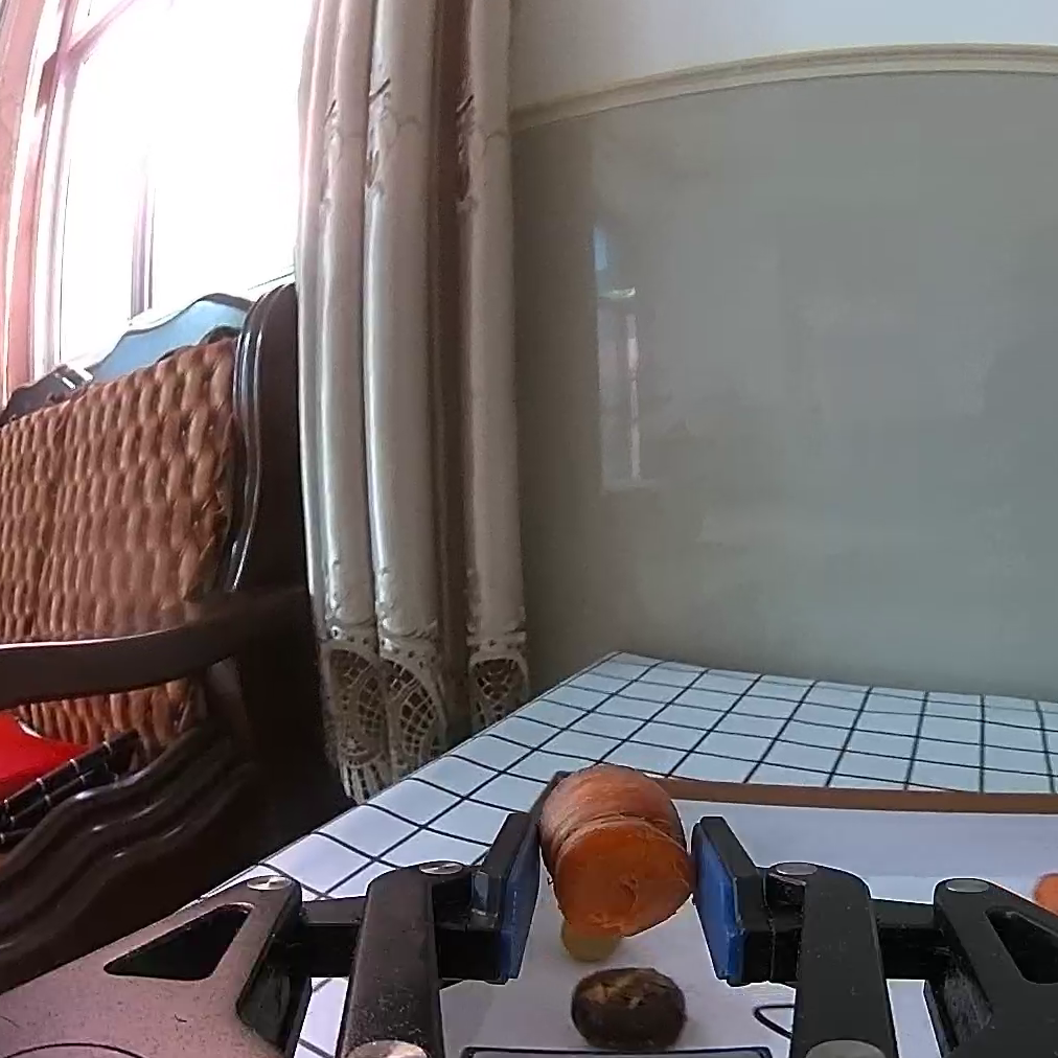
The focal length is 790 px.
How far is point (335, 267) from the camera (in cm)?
60.6
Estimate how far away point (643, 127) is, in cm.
61.6
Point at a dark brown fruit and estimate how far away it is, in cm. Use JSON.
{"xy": [627, 1008], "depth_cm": 23.8}
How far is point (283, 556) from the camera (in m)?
0.73
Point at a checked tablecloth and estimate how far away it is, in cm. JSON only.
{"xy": [827, 720], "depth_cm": 55.1}
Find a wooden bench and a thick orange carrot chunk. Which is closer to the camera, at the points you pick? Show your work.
Wooden bench: pixel (44, 595), depth ~ 89.9 cm
Thick orange carrot chunk: pixel (614, 859), depth ~ 13.1 cm
Compare the depths: 13.1 < 89.9
Closer: thick orange carrot chunk
